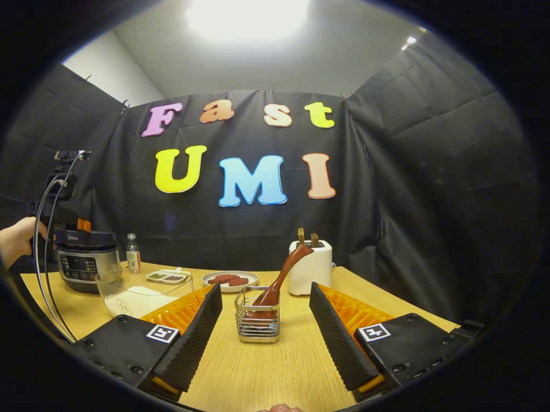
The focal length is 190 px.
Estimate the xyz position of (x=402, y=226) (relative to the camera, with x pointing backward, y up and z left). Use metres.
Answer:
(-0.769, -0.113, -0.656)

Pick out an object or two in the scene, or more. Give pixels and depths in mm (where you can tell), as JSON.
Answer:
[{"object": "small divided dish", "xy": [169, 276], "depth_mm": 586}, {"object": "white toaster", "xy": [311, 269], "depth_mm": 470}, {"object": "wooden spoon", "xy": [284, 272], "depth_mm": 325}, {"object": "cooker", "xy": [84, 257]}, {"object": "wire chopstick holder", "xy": [257, 326]}, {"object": "little bottle", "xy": [132, 254], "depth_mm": 572}]

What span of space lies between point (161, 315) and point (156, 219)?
97.4cm

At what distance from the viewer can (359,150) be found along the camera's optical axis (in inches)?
40.06

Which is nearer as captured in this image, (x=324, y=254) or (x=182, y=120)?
(x=324, y=254)

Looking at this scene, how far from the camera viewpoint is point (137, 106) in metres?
0.939

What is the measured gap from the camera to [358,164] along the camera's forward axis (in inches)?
39.55

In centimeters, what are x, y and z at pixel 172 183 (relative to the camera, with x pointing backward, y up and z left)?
(-88.7, 14.1, 55.8)

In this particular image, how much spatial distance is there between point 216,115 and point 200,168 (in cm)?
44.7

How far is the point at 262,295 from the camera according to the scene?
30.5 cm

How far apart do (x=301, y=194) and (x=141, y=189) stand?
0.925 metres

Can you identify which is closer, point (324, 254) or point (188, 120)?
point (324, 254)

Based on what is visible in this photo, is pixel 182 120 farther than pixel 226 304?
Yes

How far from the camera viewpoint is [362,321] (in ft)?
0.260

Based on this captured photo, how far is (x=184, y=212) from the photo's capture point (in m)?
0.887

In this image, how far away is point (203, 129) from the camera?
98.6 centimetres

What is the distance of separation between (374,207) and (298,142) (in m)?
0.619

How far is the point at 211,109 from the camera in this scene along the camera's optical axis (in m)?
1.033
